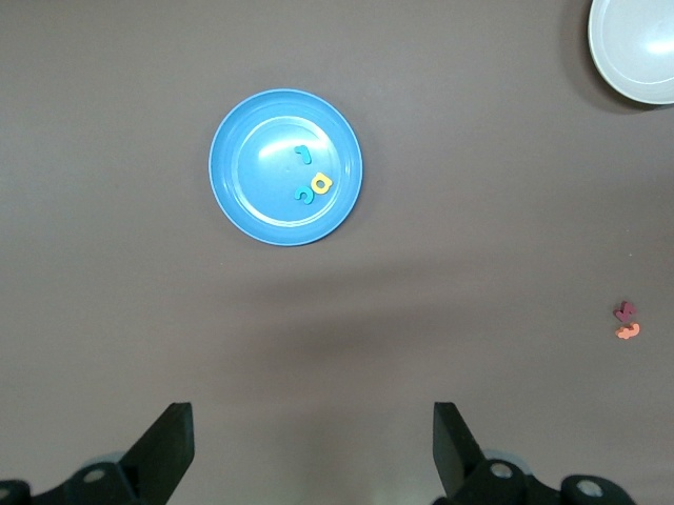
To bring the jaws onto the blue plate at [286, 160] vertically in the wrist view, the gripper should travel sixteen centimetres up.
With the gripper as reference, the blue plate sits to the left.
The axial distance from the jaws to the blue plate is thirty-nine centimetres.
